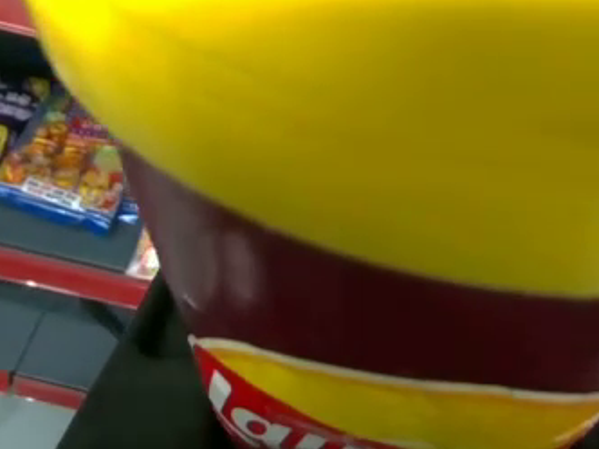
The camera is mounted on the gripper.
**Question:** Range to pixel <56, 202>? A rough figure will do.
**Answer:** Approx. 29 inches

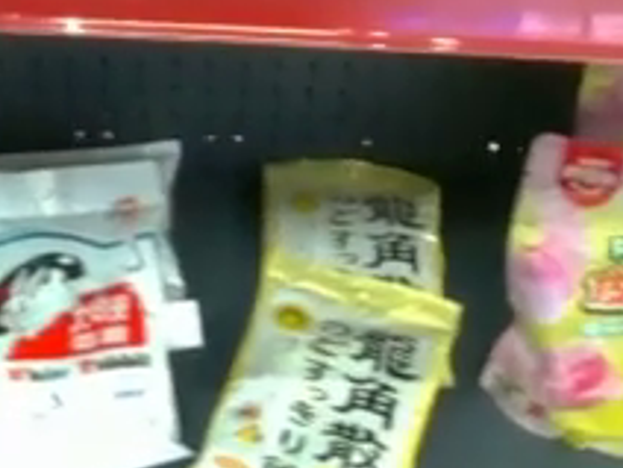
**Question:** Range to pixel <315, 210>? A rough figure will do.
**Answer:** Approx. 28 inches

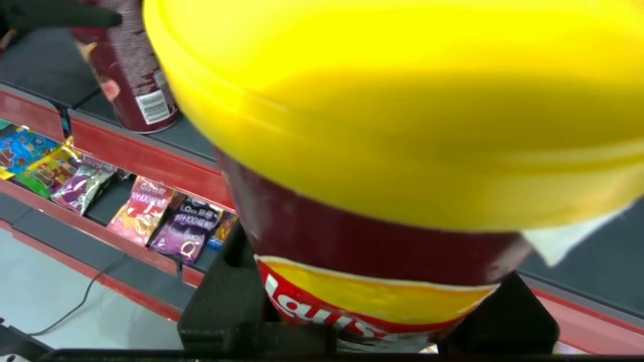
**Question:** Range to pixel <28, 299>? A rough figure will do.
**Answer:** Approx. 45 inches

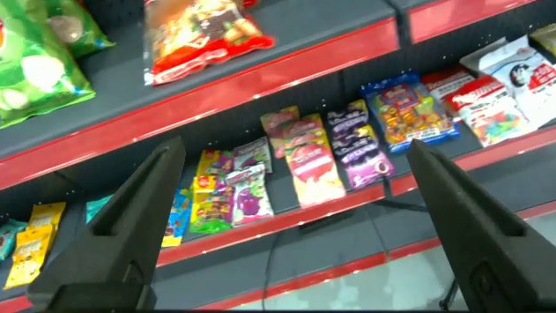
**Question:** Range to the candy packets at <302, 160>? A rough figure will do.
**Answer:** Approx. 29 inches

